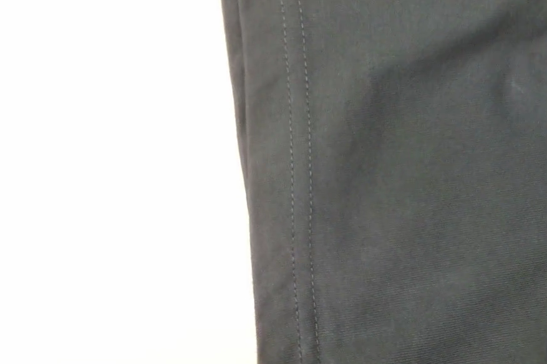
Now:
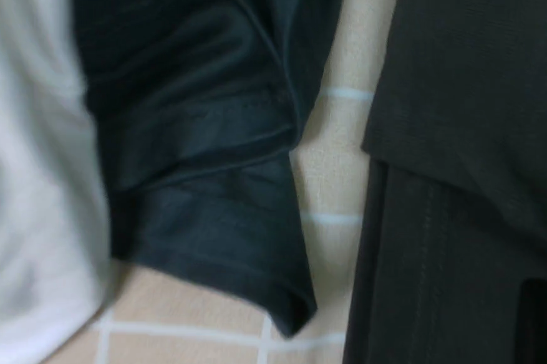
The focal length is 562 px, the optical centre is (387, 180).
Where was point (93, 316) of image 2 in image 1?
out of view
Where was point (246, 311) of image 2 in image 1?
out of view
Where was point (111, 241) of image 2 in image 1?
out of view
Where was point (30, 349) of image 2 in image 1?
out of view
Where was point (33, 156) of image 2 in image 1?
out of view
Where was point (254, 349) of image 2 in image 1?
out of view
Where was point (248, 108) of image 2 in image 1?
out of view
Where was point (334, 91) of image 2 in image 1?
out of view
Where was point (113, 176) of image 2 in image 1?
out of view
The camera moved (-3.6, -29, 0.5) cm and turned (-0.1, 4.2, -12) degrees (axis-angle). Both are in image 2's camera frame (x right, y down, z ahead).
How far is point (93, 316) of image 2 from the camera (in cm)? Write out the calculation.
Match in image 1: out of view, so can't triangulate
Estimated depth: about 15.5 cm
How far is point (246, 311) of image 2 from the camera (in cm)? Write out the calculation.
Match in image 1: out of view, so can't triangulate
Estimated depth: about 16.2 cm
